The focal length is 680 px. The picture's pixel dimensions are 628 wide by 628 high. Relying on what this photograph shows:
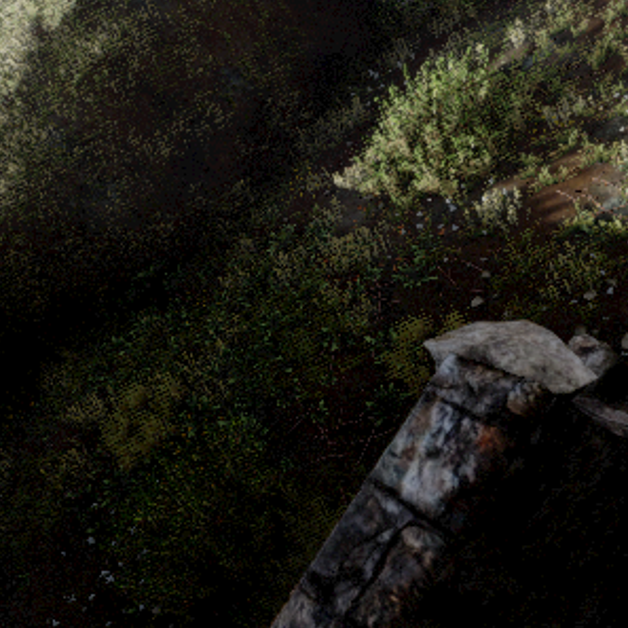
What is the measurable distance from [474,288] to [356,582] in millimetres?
3866

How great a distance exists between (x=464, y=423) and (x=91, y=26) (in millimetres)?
7232

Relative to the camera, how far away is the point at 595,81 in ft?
22.5

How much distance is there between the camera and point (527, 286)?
5600mm

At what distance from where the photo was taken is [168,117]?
25.7 feet

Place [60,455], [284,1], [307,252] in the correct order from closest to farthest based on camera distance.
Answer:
[60,455] < [307,252] < [284,1]

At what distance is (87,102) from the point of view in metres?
7.61

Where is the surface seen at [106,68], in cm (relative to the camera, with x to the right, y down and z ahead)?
(-241, -283, 765)

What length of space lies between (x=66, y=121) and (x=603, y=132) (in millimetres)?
5497

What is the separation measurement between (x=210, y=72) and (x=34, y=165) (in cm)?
232

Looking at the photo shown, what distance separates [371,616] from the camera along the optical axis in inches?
87.2

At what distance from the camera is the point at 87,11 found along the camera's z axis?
7.68 meters

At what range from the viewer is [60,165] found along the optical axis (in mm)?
7432

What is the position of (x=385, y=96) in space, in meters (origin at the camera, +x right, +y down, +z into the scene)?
(0.80, -2.58, 8.35)

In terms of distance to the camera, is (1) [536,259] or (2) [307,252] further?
(2) [307,252]

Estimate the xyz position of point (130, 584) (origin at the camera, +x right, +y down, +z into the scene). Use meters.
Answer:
(-1.46, 2.13, 5.11)

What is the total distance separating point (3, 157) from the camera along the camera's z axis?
746 cm

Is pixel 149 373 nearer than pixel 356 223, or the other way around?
pixel 149 373

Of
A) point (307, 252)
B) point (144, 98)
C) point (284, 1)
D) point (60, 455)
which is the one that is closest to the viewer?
point (60, 455)

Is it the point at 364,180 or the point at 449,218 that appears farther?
the point at 364,180

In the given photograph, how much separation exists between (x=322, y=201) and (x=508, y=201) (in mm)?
2093

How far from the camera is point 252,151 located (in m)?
8.11

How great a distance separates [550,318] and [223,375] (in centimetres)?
279
